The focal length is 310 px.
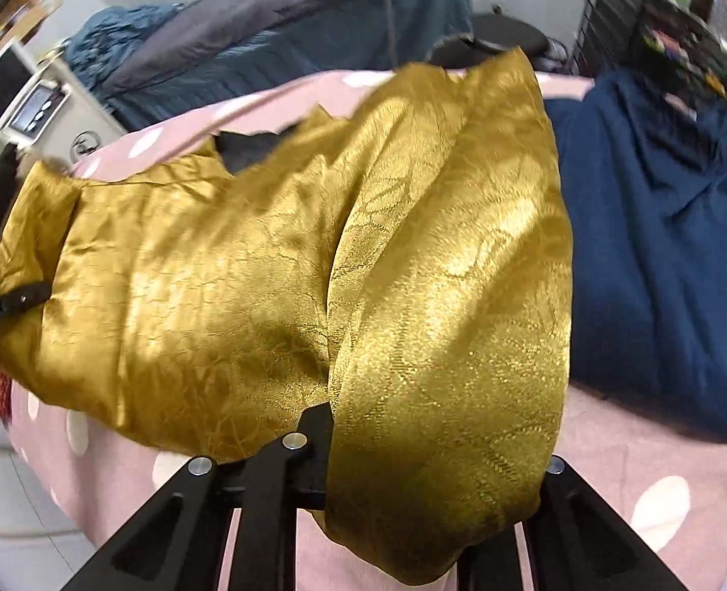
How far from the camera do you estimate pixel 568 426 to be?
15.2 cm

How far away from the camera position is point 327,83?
0.335m

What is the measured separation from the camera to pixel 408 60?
27.33 inches

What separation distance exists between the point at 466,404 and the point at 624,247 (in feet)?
0.576

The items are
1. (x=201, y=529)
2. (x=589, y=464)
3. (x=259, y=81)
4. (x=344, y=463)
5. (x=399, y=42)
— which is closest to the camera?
(x=201, y=529)

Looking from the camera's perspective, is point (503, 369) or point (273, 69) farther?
point (273, 69)

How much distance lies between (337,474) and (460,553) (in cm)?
3.7

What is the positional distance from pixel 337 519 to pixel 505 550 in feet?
0.147

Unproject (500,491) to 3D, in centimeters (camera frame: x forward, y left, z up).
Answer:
(5.3, -2.9, -4.2)

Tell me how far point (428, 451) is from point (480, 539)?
0.026 metres

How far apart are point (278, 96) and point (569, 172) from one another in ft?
1.171

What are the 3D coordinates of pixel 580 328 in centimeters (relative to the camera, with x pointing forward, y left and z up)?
(16.1, -13.5, -2.0)

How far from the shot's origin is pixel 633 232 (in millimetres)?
141

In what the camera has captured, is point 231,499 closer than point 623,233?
Yes

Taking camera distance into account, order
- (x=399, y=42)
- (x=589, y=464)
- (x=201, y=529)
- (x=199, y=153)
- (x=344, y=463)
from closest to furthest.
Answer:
(x=201, y=529) < (x=344, y=463) < (x=589, y=464) < (x=199, y=153) < (x=399, y=42)

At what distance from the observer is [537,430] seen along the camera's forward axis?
0.056m

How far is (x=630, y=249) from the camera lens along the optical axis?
0.143 meters

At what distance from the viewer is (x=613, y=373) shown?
15.0 cm

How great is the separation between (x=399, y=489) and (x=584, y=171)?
229mm

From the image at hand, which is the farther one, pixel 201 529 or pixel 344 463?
pixel 344 463

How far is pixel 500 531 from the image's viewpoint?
0.169 feet

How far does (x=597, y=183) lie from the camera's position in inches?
6.40

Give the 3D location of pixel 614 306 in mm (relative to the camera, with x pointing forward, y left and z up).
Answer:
(146, -153, -6)
